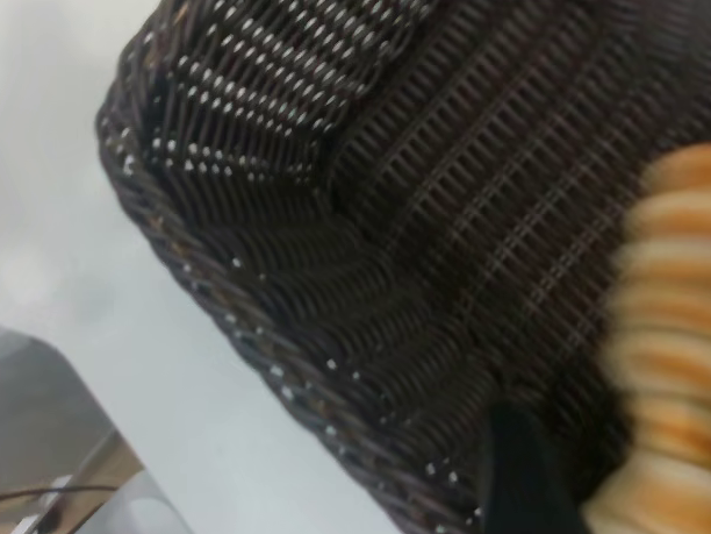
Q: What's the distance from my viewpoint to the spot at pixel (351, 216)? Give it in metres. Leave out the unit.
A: 0.311
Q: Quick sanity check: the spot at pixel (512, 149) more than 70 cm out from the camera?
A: no
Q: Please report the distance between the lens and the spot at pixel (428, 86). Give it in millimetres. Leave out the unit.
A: 307
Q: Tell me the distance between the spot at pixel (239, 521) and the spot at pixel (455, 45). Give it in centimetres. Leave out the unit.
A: 22.9
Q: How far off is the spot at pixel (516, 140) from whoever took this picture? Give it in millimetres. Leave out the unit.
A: 291
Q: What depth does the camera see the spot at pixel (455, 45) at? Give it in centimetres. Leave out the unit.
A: 30.5
